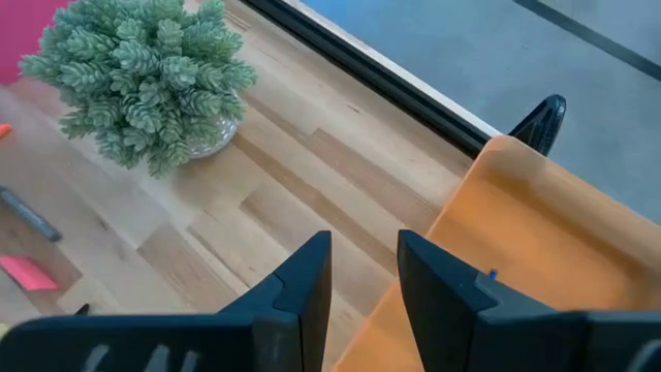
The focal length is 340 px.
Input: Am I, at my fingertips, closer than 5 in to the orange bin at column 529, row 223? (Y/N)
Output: N
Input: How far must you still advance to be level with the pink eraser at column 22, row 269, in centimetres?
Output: approximately 14.4 cm
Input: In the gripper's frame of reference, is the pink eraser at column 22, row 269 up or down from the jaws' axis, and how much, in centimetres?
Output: down by 11.0 cm
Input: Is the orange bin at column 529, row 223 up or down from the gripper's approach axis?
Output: down
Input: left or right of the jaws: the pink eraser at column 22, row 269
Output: left
